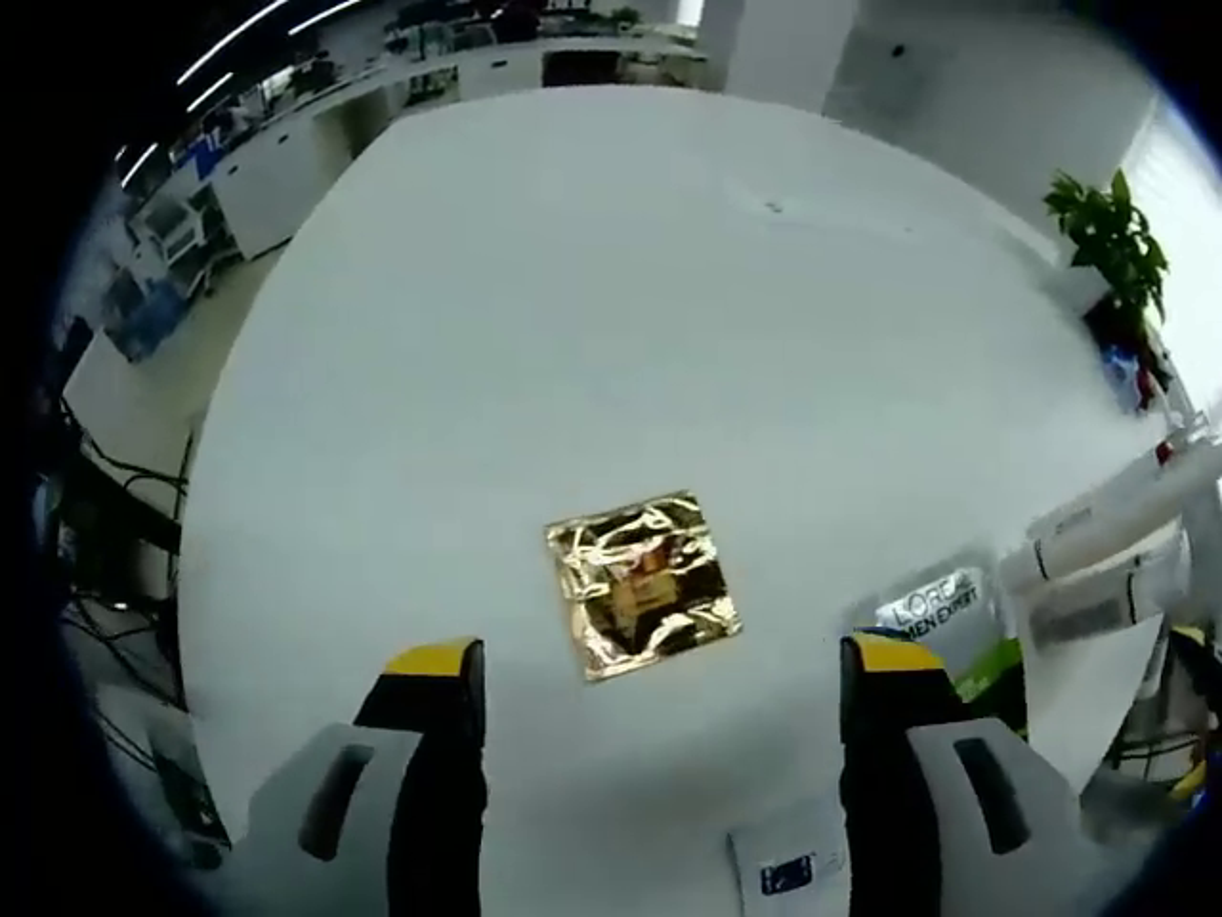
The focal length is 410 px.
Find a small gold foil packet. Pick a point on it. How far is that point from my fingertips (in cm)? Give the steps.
Where the fingertips would meet: pixel (643, 627), depth ~ 12.4 cm
Small gold foil packet: pixel (642, 583), depth ~ 15.3 cm
Ahead = object depth - fingertip depth = 15.3 - 12.4 = 2.9 cm
Right of the fingertips ~ -0.1 cm
Down from the fingertips ~ -0.7 cm
Total distance = sqrt(ahead**2 + right**2 + down**2) = sqrt(2.9**2 + (-0.1)**2 + (-0.7)**2) = 3.0 cm
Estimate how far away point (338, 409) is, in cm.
16.7
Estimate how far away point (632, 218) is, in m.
0.26
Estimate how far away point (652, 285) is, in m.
0.23
